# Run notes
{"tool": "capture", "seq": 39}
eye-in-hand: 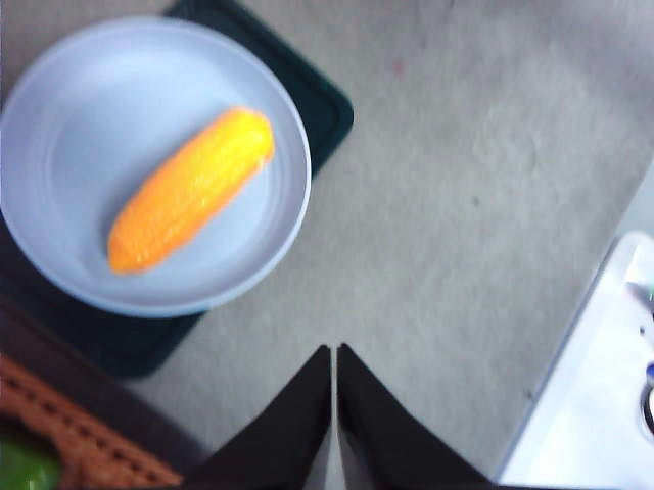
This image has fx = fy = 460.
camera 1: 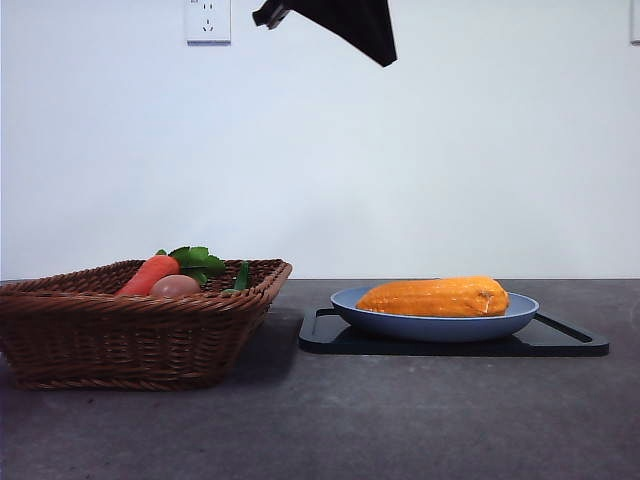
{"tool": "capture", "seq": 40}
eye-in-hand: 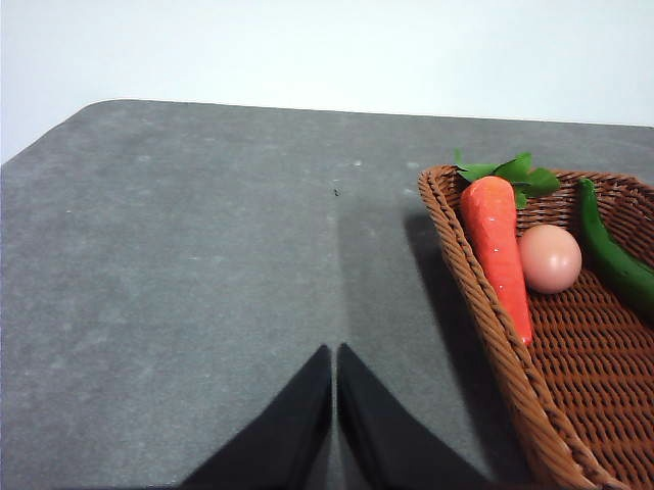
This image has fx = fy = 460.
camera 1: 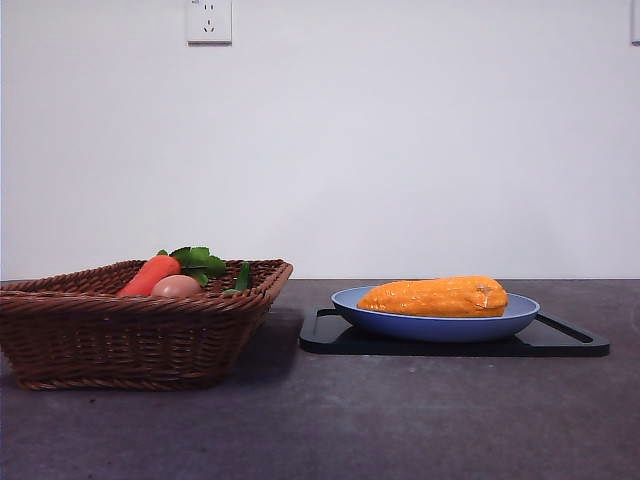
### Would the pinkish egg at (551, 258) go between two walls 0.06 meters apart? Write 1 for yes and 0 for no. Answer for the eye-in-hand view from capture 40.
1

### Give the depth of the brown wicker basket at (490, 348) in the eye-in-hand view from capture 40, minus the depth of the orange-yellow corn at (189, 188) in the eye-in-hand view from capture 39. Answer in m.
-0.086 meters.

